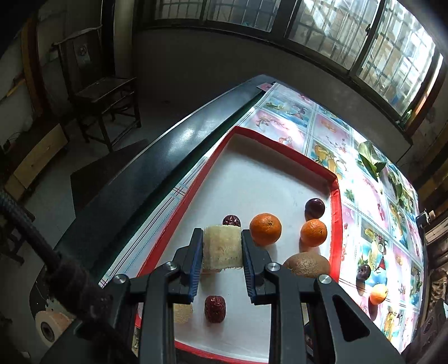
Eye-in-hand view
[INFO] the spot at (96, 107) vs the pale chunk @ (221, 249) farther: The spot at (96, 107)
[INFO] the spot at (311, 202) vs the spot at (357, 197) farther: The spot at (357, 197)
[INFO] true distance the pale chunk @ (221, 249) to the spot at (96, 107): 1155 mm
[INFO] straight-line distance the spot at (247, 91) to the spot at (357, 197): 373 mm
[INFO] the spot at (247, 91) to the spot at (257, 234) depth separation: 234 mm
[INFO] estimated depth of the spot at (202, 225): 191 mm
[INFO] the spot at (151, 245) observed depth: 169 mm
